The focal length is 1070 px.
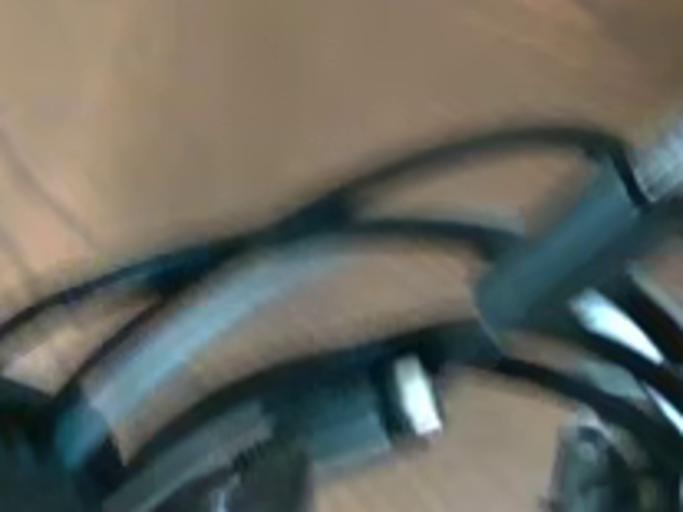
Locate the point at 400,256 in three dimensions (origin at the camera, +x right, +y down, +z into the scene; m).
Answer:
(0.020, 0.000, 0.357)

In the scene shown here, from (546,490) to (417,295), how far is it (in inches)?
3.14

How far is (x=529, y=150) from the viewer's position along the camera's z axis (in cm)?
31.5

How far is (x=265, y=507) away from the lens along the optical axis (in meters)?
0.091

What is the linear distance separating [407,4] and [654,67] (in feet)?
0.381

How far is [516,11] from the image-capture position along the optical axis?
0.328m

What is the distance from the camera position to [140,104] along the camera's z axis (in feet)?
1.739

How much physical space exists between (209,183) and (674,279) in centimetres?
24.5

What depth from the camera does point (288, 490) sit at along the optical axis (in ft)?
0.314

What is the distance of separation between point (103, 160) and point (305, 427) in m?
0.433

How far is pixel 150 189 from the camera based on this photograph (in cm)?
50.9

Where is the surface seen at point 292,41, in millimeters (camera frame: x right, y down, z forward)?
(-19, -87, 430)

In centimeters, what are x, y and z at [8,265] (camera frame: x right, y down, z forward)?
(-19.1, 0.5, 63.4)

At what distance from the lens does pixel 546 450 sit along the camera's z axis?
296 millimetres

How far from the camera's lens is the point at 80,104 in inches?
23.22

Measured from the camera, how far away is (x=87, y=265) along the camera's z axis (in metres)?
0.549

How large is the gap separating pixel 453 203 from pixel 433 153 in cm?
1.8
